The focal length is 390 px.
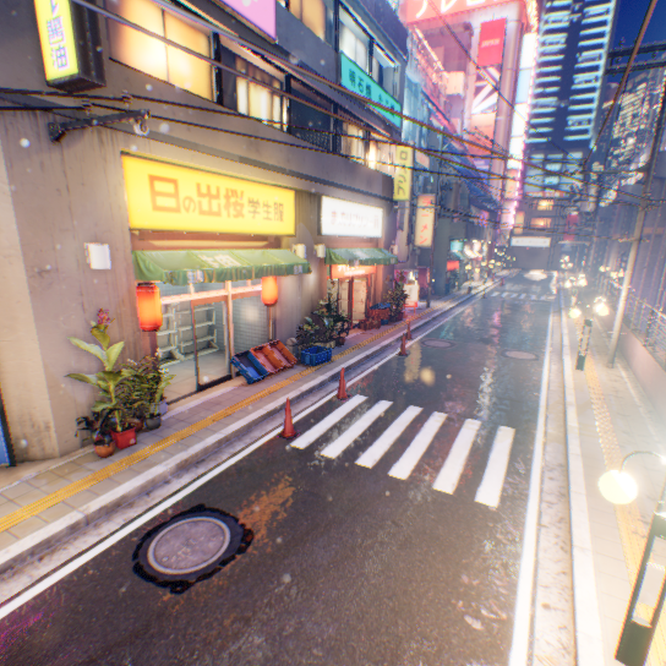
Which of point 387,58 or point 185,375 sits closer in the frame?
point 185,375

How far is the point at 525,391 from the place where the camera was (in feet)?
36.5

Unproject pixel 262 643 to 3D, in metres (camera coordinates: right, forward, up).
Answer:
(-0.73, 4.01, -3.26)

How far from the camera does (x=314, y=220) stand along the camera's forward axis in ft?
45.2

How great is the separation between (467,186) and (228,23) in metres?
24.3

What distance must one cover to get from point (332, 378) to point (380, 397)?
1786 millimetres

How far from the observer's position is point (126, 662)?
385cm

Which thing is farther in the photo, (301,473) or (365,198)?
(365,198)

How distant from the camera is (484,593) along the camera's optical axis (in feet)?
15.0

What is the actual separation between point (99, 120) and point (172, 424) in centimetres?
560

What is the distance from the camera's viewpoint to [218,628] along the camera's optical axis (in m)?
4.18

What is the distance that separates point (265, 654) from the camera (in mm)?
3901

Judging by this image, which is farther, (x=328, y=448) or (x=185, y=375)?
(x=185, y=375)

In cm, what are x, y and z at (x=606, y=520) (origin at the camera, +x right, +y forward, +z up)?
(406, 549, -279)

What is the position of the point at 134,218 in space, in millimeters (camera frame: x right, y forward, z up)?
(-3862, 7979, 2217)

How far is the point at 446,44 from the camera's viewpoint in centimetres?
4637

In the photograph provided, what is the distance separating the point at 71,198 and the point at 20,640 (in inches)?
243

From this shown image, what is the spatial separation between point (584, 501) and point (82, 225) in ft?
31.2

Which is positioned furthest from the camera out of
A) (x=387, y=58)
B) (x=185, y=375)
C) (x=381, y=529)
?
(x=387, y=58)

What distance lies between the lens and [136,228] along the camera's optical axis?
8.05 metres

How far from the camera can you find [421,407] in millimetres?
9955

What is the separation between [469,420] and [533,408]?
2097mm

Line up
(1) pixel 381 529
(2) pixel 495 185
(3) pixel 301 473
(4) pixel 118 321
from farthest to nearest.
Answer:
1. (2) pixel 495 185
2. (4) pixel 118 321
3. (3) pixel 301 473
4. (1) pixel 381 529
